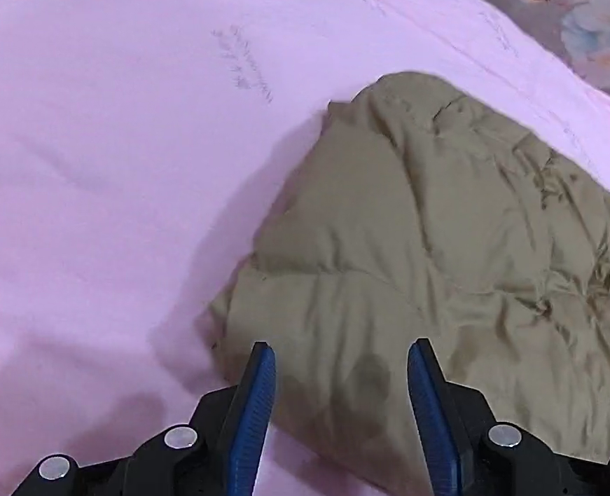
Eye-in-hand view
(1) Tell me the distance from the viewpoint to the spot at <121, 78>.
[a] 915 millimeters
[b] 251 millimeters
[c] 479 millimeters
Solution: b
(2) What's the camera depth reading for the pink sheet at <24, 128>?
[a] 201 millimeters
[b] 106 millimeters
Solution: a
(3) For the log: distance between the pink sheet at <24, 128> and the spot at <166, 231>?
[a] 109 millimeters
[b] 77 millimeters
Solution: a
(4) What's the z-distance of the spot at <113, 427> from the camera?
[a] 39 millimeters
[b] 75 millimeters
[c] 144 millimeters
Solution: c
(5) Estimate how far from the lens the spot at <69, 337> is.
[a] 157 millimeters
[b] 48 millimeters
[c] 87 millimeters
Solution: a
